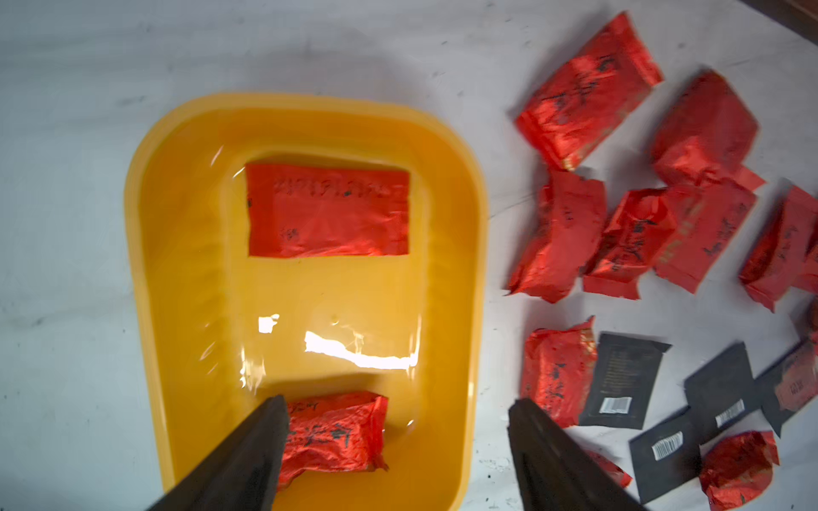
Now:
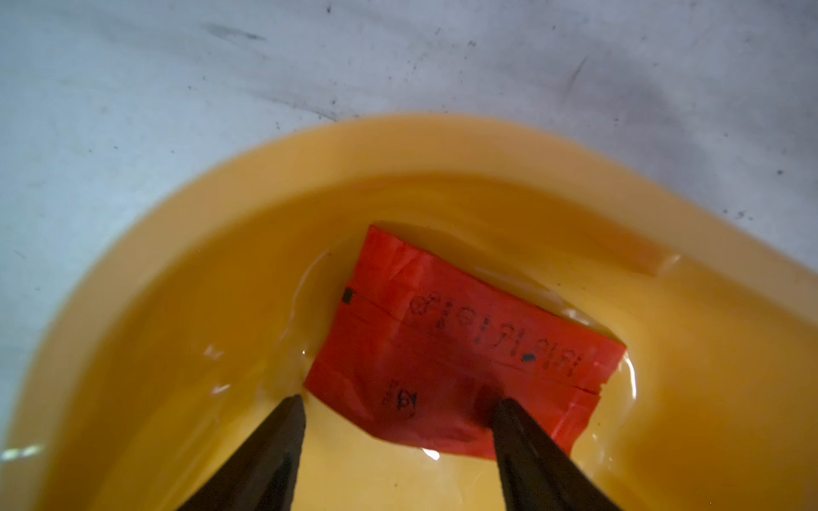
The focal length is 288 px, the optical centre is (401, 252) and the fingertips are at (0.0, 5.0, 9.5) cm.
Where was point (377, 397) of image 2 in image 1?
[278, 239]
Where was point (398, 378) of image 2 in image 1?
[283, 225]
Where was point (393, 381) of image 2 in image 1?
[282, 227]
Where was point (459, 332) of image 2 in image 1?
[306, 195]
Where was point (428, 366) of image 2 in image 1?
[297, 215]
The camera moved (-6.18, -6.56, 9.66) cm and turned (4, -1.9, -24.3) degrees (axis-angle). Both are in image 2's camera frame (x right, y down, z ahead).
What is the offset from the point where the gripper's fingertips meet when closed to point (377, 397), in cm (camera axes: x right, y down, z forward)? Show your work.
Same point in image 1: (278, 239)
Lens distortion: small
With the camera's turn undone = (278, 239) rotated by (-4, 1.9, 24.3) degrees = (301, 212)
Parallax in y = 212 − 397 = -185 px
Pixels from centre = 212 − 252 = -40 px
Depth = (focal length × move down − pixels from centre × move ahead) ÷ parallax = (288 × (-6.56) − (-40) × 9.66) ÷ (-185) = (-1889.28 − (-386.4)) ÷ (-185) = -1502.88 ÷ (-185) = 8.1 cm
Right of the camera ≈ -0.7 cm
Down from the camera ≈ 3.8 cm
Offset = (right, down, depth) − fingertips = (-0.7, 3.8, 8.1) − (0.0, 5.0, 9.5) = (-0.7, -1.2, -1.4) cm
Is that point where the fingertips would close? maybe
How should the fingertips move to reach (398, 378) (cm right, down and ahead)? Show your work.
Same point in image 1: (283, 225)
Lens distortion: small
With the camera's turn undone = (283, 225) rotated by (-4, 1.9, 24.3) degrees = (312, 202)
Parallax in y = 202 − 378 = -176 px
Pixels from centre = 202 − 252 = -50 px
Depth = (focal length × move down − pixels from centre × move ahead) ÷ parallax = (288 × (-6.56) − (-50) × 9.66) ÷ (-176) = (-1889.28 − (-483)) ÷ (-176) = -1406.28 ÷ (-176) = 8.0 cm
Right of the camera ≈ -0.1 cm
Down from the camera ≈ 3.3 cm
Offset = (right, down, depth) − fingertips = (-0.1, 3.3, 8.0) − (0.0, 5.0, 9.5) = (-0.1, -1.7, -1.5) cm
Is that point where the fingertips would close? no
